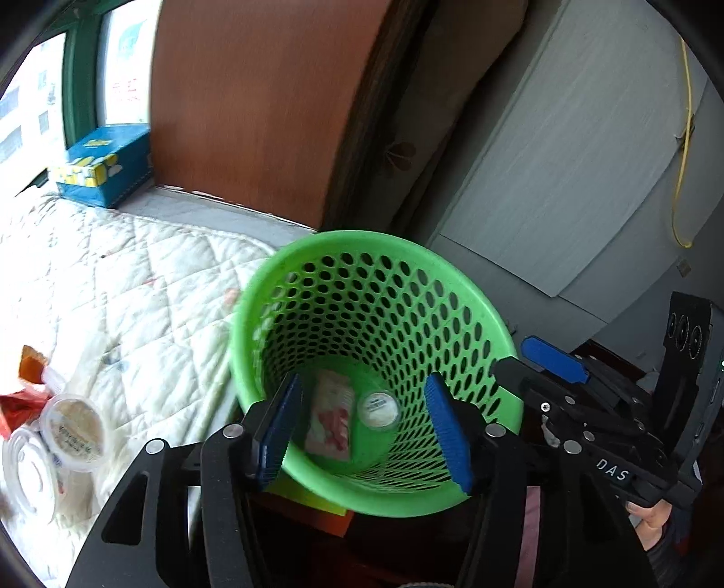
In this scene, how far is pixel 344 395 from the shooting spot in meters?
0.403

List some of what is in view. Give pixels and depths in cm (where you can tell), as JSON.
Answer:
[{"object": "small round lidded cup", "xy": [378, 410], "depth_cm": 41.2}, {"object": "orange-red wrapper", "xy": [27, 385]}, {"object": "brown headboard", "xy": [254, 104], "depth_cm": 23.3}, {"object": "green perforated trash basket", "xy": [362, 240], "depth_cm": 29.3}, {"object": "clear lid", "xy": [27, 471]}, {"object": "blue box", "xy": [107, 165]}]

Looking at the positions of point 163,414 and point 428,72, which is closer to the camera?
point 163,414

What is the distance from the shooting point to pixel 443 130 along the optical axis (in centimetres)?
48.5

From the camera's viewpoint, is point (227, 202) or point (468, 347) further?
point (227, 202)

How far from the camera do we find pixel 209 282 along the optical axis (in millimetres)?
261

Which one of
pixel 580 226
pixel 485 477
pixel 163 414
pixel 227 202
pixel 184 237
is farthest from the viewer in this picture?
pixel 580 226

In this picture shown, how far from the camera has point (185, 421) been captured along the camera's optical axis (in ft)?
0.598

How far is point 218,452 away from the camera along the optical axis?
61 millimetres

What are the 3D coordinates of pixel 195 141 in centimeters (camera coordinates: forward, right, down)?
(27.3, -22.0, -22.1)

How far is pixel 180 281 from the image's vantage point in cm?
25.3

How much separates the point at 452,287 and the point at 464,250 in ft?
1.063

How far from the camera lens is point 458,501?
0.507ft

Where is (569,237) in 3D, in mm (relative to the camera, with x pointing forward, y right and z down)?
(469, 455, -154)

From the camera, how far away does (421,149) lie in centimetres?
52.5

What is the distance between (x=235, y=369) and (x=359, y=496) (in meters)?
0.116

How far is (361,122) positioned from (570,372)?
303 millimetres

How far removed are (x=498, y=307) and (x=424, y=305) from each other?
1.532 ft
